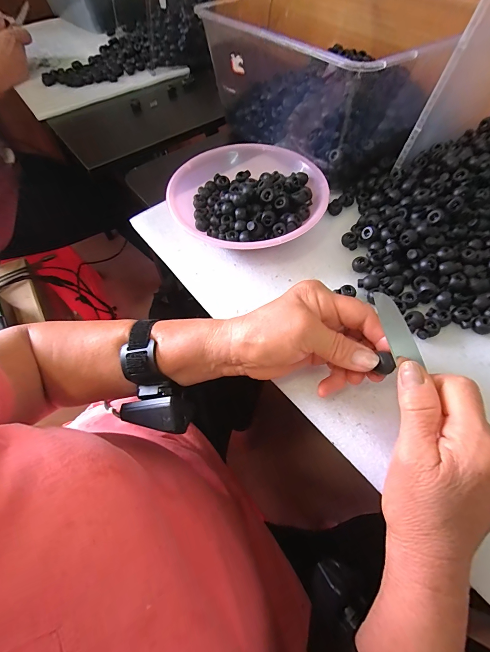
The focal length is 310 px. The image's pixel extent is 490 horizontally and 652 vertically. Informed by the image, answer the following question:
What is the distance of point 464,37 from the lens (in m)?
0.312

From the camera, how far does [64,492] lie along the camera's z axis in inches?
7.21

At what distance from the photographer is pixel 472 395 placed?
7.84 inches

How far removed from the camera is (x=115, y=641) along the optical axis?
0.152 m

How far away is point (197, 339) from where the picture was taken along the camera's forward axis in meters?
0.265

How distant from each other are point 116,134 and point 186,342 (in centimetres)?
58.4

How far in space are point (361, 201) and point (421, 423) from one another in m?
0.304

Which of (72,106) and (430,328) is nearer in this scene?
(430,328)

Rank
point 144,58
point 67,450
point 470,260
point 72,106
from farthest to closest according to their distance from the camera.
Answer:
point 144,58 > point 72,106 > point 470,260 > point 67,450

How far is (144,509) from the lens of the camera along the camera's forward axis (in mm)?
211

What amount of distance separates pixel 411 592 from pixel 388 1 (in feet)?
2.444

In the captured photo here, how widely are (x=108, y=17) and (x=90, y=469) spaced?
41.05 inches

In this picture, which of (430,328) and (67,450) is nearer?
(67,450)

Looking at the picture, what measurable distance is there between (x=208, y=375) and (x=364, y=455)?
14.8cm

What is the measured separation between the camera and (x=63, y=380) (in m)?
0.293

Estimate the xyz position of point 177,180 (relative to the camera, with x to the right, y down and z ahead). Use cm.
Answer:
(-8.8, -19.1, 40.5)

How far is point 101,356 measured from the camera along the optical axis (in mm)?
286

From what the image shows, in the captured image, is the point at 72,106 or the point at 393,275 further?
the point at 72,106

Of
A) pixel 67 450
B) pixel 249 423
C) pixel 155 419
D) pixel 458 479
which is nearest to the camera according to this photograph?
pixel 458 479

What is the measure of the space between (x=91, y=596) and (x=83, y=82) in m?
0.807

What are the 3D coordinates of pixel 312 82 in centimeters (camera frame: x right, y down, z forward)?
(8.9, -32.3, 41.2)

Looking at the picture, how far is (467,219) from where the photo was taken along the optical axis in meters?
0.353

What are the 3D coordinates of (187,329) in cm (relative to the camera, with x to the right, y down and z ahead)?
(-5.1, 0.3, 27.3)
